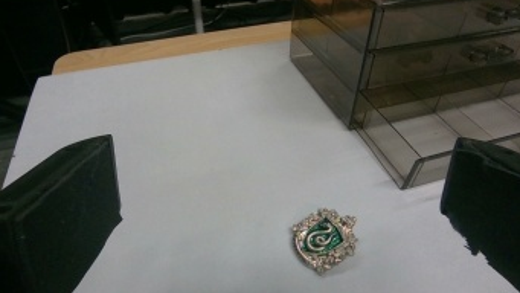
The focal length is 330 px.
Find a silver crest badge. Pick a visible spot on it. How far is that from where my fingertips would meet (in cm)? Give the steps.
Where the fingertips would meet: at (276, 158), depth ≈ 11.4 cm
Silver crest badge: at (324, 234), depth ≈ 19.5 cm
Forward = object depth - fingertip depth = 19.5 - 11.4 = 8.1 cm
Right of the fingertips ≈ 3.5 cm
Down from the fingertips ≈ 5.0 cm
Distance = √(forward² + right² + down²) = √(8.1² + 3.5² + 5.0²) = 10.1 cm
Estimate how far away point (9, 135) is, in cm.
129.2
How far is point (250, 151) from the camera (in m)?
0.26
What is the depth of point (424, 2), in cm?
22.1
